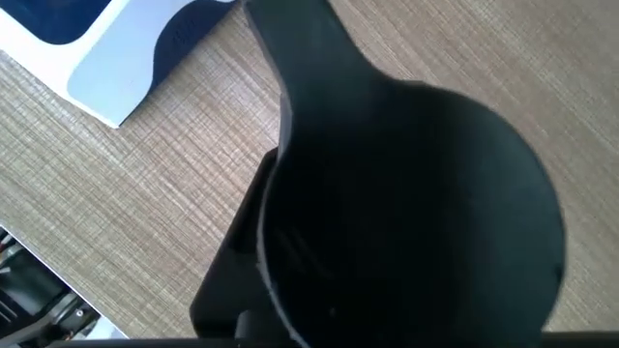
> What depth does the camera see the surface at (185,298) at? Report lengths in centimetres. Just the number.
16.1
